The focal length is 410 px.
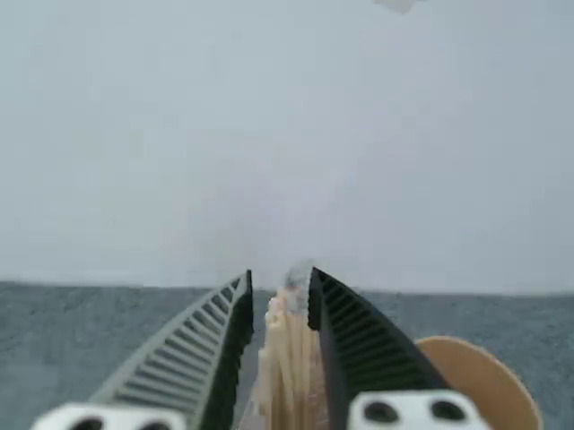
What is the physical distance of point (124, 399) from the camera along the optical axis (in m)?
0.079

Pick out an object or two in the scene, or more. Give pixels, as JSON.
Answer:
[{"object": "cup", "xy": [480, 385]}]

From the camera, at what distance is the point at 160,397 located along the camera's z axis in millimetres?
80
